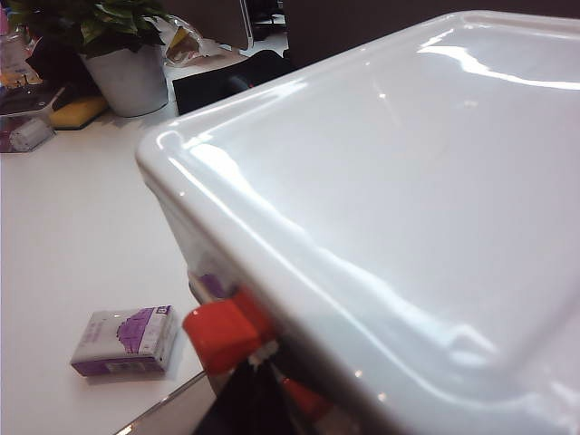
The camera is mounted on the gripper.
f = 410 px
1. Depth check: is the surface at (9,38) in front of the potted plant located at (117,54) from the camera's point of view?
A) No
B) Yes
A
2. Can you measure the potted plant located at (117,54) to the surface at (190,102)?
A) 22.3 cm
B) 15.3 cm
B
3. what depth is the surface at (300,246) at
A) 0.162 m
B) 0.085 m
B
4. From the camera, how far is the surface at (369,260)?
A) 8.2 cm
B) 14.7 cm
A
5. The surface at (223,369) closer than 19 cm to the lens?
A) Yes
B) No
A
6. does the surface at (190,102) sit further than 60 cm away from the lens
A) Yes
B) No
A
